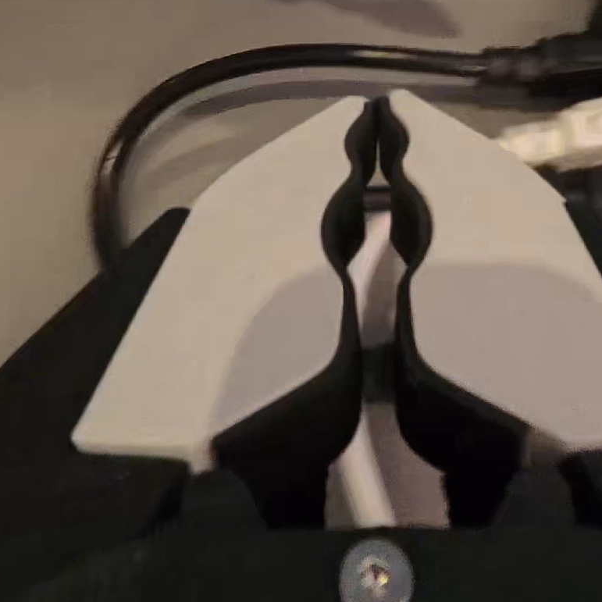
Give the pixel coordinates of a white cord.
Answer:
(365,479)

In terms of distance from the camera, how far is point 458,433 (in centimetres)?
7.4

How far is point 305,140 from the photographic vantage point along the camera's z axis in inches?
4.34

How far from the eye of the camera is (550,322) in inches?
3.04

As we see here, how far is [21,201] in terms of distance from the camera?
25.8 cm
